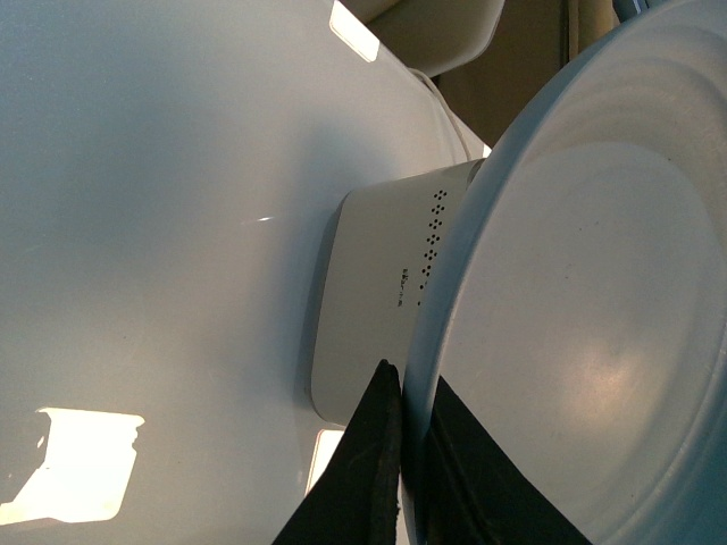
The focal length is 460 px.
Q1. Does the camera see the plate at (591, 329) from a shorter distance than the spot at pixel (50, 413)?
A1. Yes

Q2. From this vantage point, how far off is the spot at pixel (127, 277)?
A2. 13.5 in

Q3. What's the depth to the spot at pixel (613, 483)?
A3. 6.5 in

Q4. Distance from camera to the spot at pixel (344, 60): does it exceed 12 in?
A4. Yes

Q5. Which is nearest the camera out of the spot at pixel (570, 228) and the spot at pixel (316, 84)?
A5. The spot at pixel (570, 228)

Q6. Find the depth of the spot at pixel (558, 478).
A6. 5.9 in

